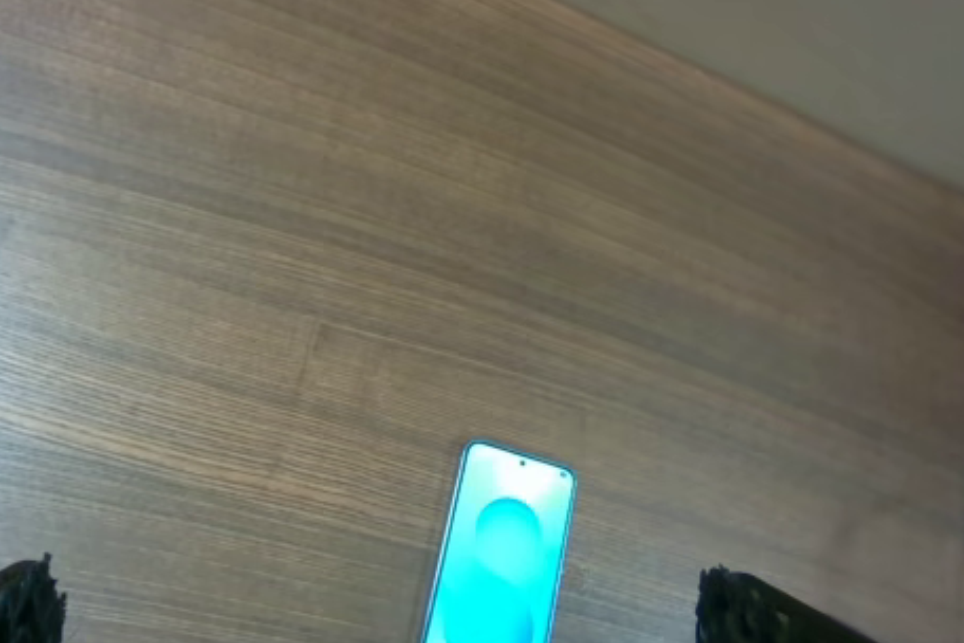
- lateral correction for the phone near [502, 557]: right
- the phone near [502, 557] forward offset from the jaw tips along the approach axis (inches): 8.6
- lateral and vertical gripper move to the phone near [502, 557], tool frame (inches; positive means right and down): 2.4, 7.5
